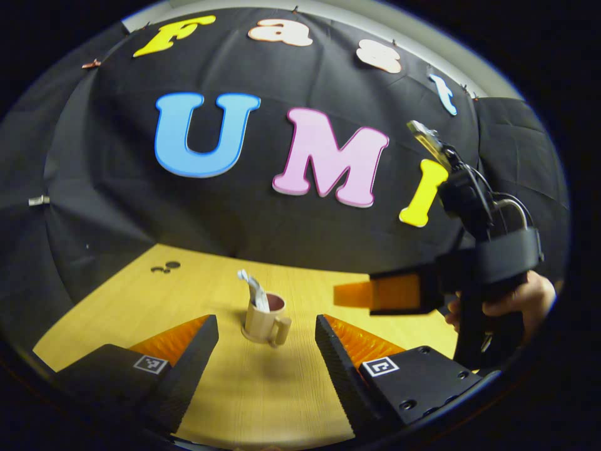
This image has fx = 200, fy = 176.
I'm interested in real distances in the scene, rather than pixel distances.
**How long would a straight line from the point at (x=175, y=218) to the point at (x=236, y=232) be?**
23.2 cm

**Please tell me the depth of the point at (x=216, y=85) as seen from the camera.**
44.3 cm

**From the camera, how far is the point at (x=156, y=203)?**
55.4 cm

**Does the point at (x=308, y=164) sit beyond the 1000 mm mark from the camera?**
Nope

